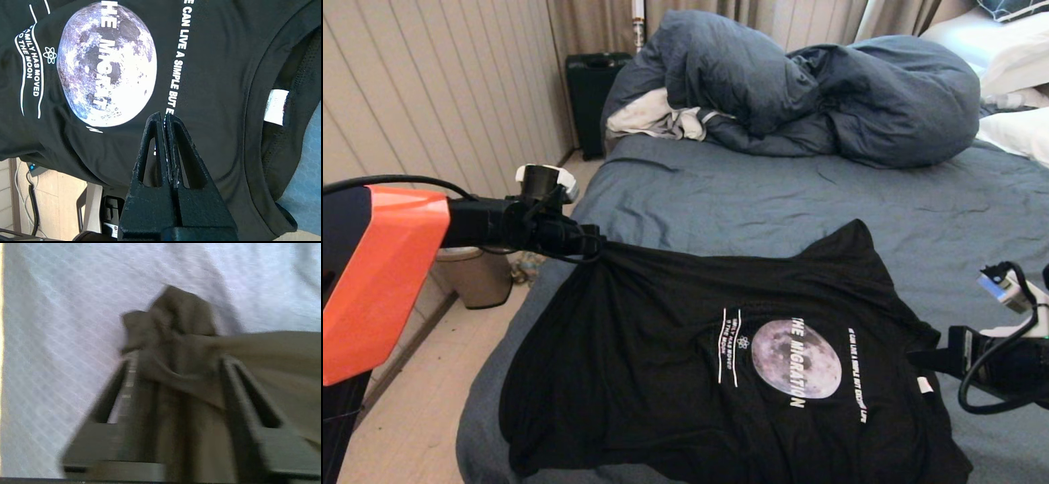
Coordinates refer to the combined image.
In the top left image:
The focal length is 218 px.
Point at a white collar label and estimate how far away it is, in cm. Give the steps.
Location: (276, 107)
Edges: (273, 122), (279, 89)
Span in the image = sqrt((279 - 273)^2 + (122 - 89)^2) = 34 px
Real span: about 2.7 cm
Distance = focal length * real span / span in the image = 218 * 2.7 / 34 = 17.3 cm
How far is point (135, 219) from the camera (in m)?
0.076
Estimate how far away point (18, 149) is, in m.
0.366
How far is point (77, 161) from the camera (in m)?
0.303
